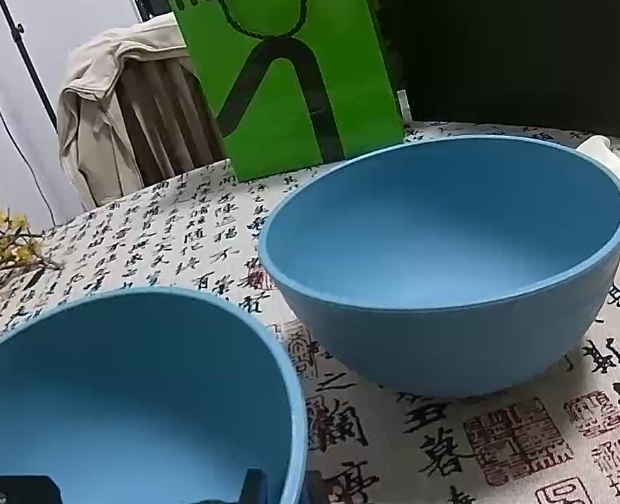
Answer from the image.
- What is the depth value of the surface at x=532, y=160?
- 237 millimetres.
- Estimate the camera's range to the surface at x=257, y=93.
- 487 millimetres.
- Between the surface at x=280, y=166 and the surface at x=257, y=93, how far is it?
- 79 millimetres.
